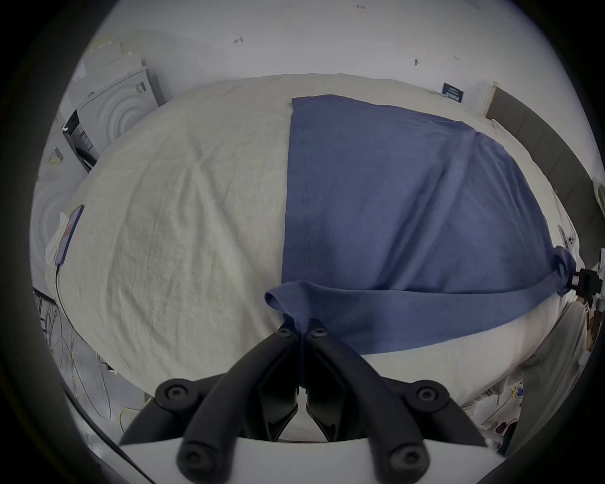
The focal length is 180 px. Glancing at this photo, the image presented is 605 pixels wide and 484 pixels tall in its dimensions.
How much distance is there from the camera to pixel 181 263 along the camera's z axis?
13.5cm

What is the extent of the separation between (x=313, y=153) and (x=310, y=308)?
0.175 meters

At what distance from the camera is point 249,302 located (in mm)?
121

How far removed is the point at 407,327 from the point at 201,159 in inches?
11.88

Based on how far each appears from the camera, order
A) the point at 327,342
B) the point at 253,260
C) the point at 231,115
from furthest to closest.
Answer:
the point at 231,115 > the point at 253,260 > the point at 327,342

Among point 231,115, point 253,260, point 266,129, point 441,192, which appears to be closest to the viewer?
point 253,260

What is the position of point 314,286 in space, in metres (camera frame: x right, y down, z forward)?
(0.008, 0.031, 0.124)

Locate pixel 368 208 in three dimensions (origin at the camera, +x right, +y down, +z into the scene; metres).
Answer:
(0.060, -0.032, 0.157)

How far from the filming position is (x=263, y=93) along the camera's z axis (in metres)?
0.367

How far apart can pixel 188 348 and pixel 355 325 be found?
0.127 meters

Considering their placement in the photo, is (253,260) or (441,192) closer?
(253,260)

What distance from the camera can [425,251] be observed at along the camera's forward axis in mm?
131

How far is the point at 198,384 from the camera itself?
48mm

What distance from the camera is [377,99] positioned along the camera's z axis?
34.1 centimetres

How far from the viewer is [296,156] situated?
20.1 cm

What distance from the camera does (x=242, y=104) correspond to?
1.048 ft

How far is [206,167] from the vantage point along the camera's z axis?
0.198 meters

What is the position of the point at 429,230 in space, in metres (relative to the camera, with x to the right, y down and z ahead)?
(0.119, -0.012, 0.142)

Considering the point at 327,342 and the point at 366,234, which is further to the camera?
the point at 366,234

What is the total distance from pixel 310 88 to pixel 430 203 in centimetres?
46.6

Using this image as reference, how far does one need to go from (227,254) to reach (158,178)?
0.195m

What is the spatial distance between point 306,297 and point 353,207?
3.61 inches
